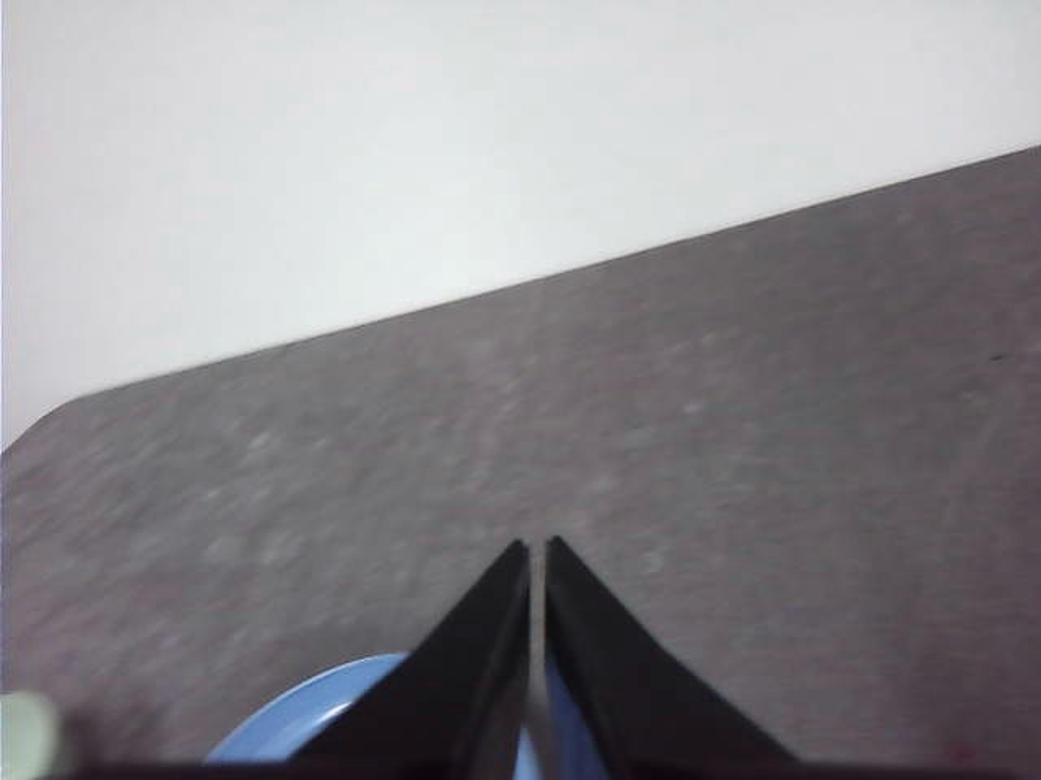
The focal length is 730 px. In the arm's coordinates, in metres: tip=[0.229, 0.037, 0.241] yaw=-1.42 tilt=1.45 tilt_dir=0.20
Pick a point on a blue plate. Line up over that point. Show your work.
Blue plate: at (301, 720)
Where the gripper would land: below the image
Gap right in the image ≈ -0.212 m
Gap up in the image ≈ 0.165 m
Image right, in the arm's axes = (cos(yaw), sin(yaw)) = (cos(-1.42), sin(-1.42)) = (0.150, -0.989)
Image up, in the arm's axes = (-sin(yaw), cos(yaw)) = (0.989, 0.150)
Move = gap right · image right + gap up · image up = -0.212 · (0.150, -0.989) + 0.165 · (0.989, 0.150) = (0.131, 0.234) m
Goal = tip + move = (0.229, 0.037) + (0.131, 0.234) = (0.360, 0.271) m
Length of the move = √(0.131² + 0.234²) = 0.268 m
Lined up before the move (within 0.02 m)? 0.268 ≥ 0.02, so no
